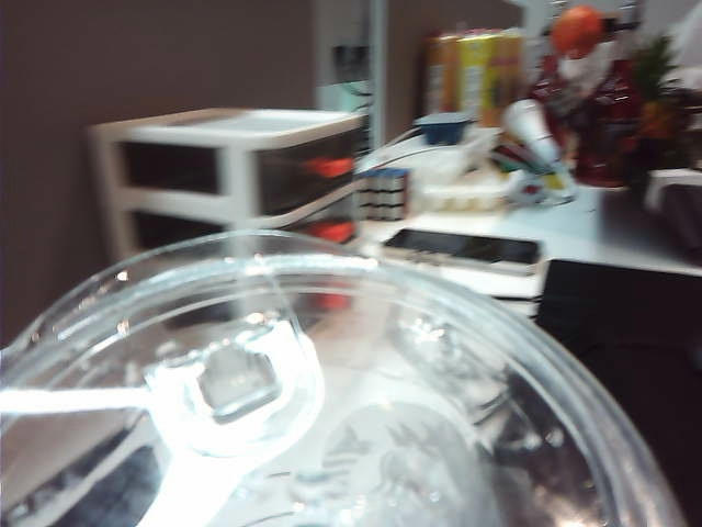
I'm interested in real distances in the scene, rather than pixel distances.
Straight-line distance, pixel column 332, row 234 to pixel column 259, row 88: 234 mm.
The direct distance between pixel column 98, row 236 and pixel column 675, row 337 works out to 435 mm.
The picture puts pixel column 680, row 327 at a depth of 375 mm.
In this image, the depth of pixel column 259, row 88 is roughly 527 mm.
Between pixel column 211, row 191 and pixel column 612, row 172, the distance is 668 mm.
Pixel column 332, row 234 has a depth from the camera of 381 mm.
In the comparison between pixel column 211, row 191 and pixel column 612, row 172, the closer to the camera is pixel column 211, row 191.
